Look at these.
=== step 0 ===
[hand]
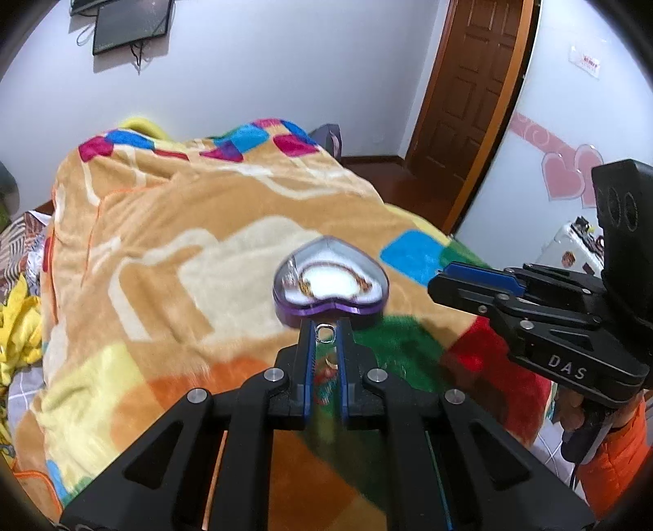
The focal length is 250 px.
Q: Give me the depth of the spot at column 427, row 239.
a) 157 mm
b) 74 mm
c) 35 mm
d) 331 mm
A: d
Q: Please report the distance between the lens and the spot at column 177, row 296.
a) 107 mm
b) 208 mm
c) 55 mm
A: b
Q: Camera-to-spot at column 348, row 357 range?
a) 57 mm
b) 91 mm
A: b
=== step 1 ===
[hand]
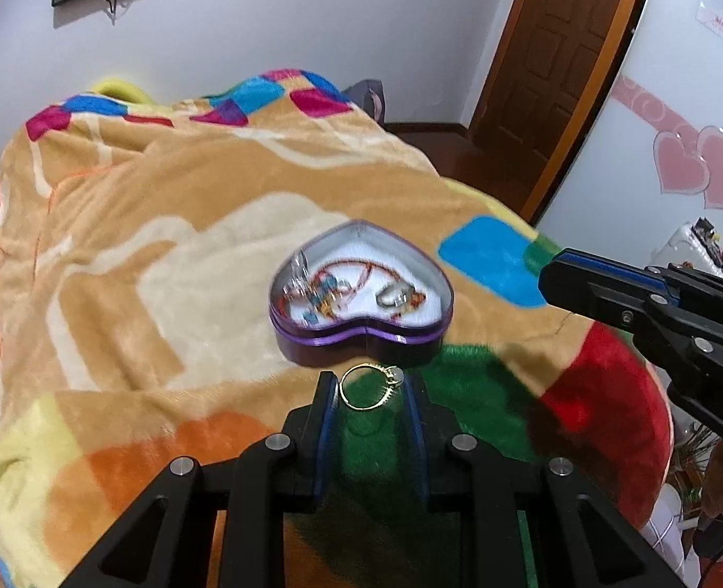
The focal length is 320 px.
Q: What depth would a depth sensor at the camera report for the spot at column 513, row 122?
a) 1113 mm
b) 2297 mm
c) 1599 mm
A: c
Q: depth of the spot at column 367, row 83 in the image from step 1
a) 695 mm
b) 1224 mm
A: b
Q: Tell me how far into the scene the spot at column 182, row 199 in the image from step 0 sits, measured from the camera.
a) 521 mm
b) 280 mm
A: b
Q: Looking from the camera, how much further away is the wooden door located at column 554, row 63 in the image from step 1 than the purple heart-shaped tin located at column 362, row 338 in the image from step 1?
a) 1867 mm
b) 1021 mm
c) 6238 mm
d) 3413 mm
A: b
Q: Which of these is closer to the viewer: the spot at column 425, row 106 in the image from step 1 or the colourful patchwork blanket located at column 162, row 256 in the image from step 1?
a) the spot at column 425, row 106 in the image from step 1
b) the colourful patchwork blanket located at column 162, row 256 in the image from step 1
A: b
